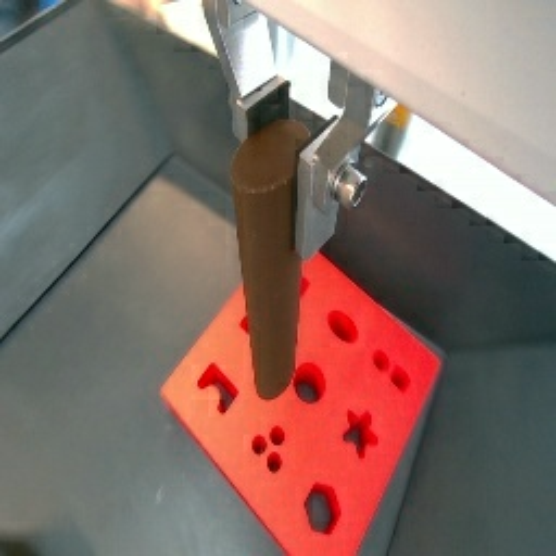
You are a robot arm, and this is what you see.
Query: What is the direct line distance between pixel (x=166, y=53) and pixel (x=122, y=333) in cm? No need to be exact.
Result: About 30 centimetres apart.
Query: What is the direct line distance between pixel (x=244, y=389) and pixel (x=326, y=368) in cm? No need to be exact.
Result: About 10 centimetres apart.
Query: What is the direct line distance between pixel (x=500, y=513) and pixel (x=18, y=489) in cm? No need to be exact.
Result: About 49 centimetres apart.
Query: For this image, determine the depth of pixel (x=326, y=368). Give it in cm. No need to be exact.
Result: The depth is 39 centimetres.
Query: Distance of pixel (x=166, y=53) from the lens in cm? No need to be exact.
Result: About 48 centimetres from the camera.
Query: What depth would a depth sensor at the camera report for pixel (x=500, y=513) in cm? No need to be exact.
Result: It's roughly 31 centimetres from the lens.
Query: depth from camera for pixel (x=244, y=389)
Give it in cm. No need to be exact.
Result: 37 centimetres from the camera.
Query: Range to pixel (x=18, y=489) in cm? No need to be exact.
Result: 37 centimetres.
